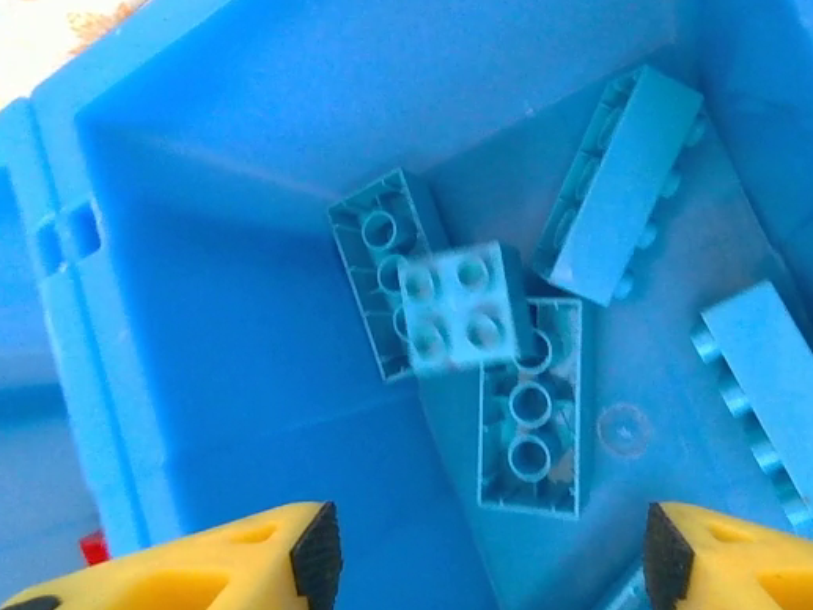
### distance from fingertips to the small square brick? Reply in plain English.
3.3 in from the fingertips.

